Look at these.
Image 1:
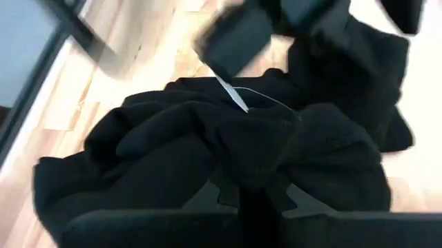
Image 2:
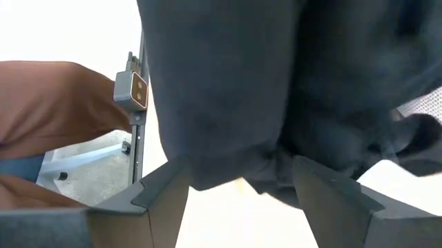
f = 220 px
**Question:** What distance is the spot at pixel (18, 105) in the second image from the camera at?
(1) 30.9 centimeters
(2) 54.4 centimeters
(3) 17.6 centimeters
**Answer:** (2) 54.4 centimeters

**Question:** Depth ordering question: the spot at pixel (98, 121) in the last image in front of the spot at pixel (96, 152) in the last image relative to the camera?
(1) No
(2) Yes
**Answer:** (2) Yes

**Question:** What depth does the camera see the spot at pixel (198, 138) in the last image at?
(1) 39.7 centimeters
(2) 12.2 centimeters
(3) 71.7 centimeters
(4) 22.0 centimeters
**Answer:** (2) 12.2 centimeters

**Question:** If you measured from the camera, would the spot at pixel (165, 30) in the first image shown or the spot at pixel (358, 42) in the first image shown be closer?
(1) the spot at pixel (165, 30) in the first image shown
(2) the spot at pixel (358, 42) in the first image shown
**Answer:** (2) the spot at pixel (358, 42) in the first image shown

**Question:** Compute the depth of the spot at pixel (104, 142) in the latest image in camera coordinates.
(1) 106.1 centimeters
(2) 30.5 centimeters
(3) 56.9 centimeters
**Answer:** (1) 106.1 centimeters

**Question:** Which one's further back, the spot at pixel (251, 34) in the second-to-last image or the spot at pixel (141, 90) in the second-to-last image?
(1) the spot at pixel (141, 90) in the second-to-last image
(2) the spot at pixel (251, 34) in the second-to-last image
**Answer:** (1) the spot at pixel (141, 90) in the second-to-last image

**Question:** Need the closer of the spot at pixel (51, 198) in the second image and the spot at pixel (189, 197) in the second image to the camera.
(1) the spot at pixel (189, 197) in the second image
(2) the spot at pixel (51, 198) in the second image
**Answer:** (1) the spot at pixel (189, 197) in the second image

